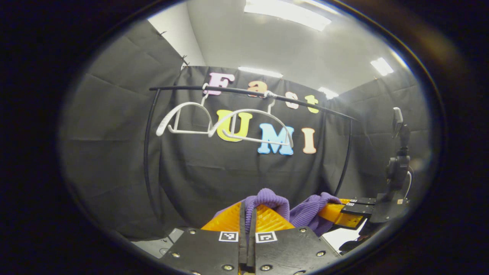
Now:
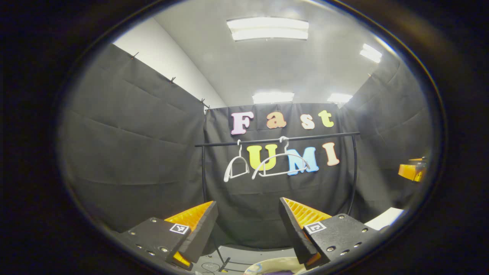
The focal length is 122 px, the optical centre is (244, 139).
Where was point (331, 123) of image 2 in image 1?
[316, 110]
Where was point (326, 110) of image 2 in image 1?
[314, 95]
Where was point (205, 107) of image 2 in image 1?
[184, 63]
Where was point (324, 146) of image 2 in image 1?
[303, 130]
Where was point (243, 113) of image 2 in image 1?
[223, 75]
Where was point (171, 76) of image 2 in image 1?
[162, 30]
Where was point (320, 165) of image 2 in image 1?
[295, 150]
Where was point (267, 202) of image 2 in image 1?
[230, 181]
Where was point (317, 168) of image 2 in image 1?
[291, 152]
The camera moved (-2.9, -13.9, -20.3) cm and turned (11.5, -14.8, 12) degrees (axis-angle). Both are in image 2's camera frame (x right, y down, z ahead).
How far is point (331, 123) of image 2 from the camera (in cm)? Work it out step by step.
Same point in image 1: (316, 110)
Lens distortion: too large to triangulate
Depth by eye ≈ 118.2 cm
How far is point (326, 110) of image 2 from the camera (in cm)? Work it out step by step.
Same point in image 1: (314, 95)
Lens distortion: too large to triangulate
Depth by eye ≈ 126.7 cm
